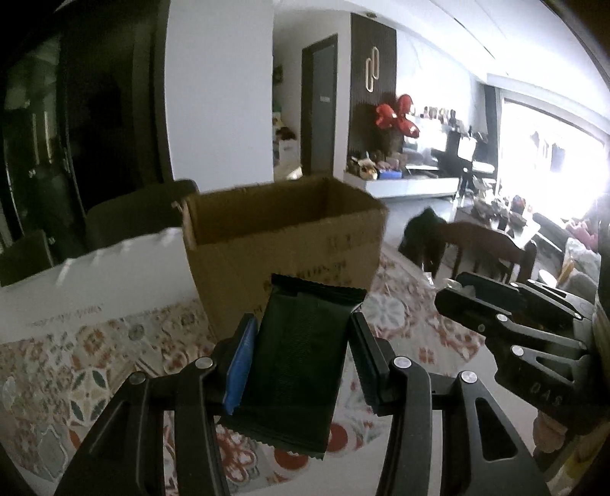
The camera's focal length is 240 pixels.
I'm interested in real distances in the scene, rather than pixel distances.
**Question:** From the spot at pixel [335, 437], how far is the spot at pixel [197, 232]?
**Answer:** A straight line from the spot at pixel [335, 437] to the spot at pixel [197, 232] would be 31.6 cm long.

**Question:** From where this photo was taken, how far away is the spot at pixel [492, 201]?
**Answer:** From the look of it, the spot at pixel [492, 201] is 157.7 cm from the camera.

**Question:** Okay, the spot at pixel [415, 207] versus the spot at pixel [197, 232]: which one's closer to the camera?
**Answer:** Out of the spot at pixel [415, 207] and the spot at pixel [197, 232], closest to the camera is the spot at pixel [197, 232].

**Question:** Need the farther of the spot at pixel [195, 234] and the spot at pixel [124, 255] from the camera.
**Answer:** Of the spot at pixel [195, 234] and the spot at pixel [124, 255], the camera is farther from the spot at pixel [124, 255].

